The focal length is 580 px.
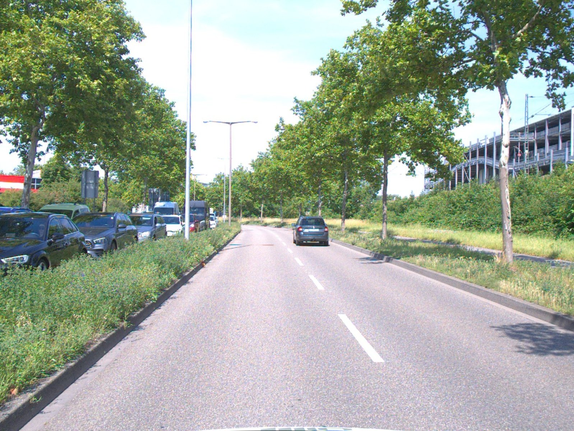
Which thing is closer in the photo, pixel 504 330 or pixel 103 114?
pixel 504 330

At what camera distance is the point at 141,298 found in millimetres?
8843

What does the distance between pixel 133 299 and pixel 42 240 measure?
15.8 ft

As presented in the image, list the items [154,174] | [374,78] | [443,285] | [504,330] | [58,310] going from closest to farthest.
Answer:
1. [58,310]
2. [504,330]
3. [443,285]
4. [374,78]
5. [154,174]

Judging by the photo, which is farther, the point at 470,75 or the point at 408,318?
the point at 470,75

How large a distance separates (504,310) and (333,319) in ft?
10.2

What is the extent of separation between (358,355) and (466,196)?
50264mm

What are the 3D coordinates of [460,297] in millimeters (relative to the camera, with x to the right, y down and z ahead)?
(3385, 1522, 11372)

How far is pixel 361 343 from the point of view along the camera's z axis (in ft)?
23.6

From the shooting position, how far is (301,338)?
7.44 meters

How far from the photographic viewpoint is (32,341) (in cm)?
500

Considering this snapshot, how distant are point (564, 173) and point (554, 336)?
3543cm

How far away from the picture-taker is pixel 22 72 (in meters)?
22.4

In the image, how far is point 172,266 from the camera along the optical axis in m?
12.5

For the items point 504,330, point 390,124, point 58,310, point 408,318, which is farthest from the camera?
point 390,124

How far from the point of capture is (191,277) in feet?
47.0

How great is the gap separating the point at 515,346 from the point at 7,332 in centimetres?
565

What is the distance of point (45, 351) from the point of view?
5242 mm

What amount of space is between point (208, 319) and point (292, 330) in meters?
1.54

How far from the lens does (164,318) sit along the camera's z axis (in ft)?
29.4

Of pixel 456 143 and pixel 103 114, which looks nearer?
pixel 456 143

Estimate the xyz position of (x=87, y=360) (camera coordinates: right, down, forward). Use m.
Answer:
(-2.01, 1.38, 5.79)

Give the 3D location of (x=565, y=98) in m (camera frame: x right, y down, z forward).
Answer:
(7.89, -3.14, 16.56)
